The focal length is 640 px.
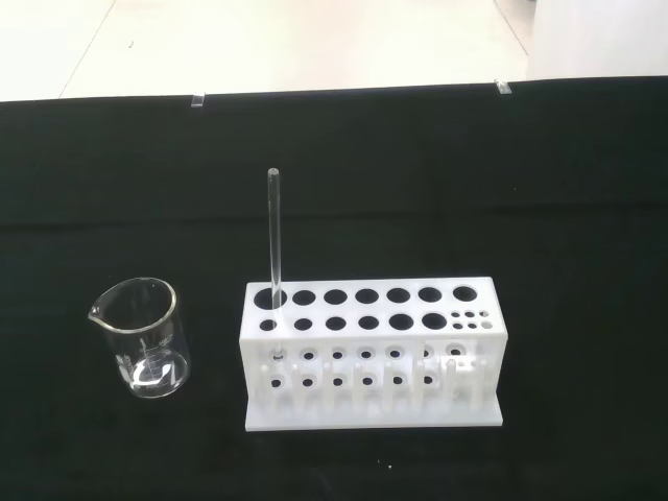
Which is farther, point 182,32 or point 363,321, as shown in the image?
point 182,32

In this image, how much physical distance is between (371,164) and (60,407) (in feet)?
1.634

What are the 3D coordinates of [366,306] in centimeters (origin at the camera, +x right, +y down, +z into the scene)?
(2.6, 4.9, 56.6)

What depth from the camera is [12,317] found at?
68.3 cm

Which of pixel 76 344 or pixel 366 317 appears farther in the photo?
pixel 76 344

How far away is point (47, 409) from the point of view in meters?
0.595

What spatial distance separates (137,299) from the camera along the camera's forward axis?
592mm

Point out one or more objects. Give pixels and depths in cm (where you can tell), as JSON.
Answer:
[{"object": "white test tube rack", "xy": [371, 350], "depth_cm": 55.6}, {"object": "clear glass rod", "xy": [276, 240]}, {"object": "small clear glass beaker", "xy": [144, 337]}]

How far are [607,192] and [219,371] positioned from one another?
541 millimetres

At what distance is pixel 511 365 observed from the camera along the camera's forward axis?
2.040ft

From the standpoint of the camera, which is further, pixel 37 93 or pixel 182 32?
pixel 182 32

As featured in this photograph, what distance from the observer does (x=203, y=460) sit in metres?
0.553

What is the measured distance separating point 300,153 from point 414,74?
1.702 meters

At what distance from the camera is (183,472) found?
0.546m

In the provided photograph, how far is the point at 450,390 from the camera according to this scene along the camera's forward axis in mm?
570

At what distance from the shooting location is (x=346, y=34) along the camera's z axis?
108.28 inches

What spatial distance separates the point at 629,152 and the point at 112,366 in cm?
72.5

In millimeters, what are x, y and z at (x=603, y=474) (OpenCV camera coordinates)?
(222, 186, 535)
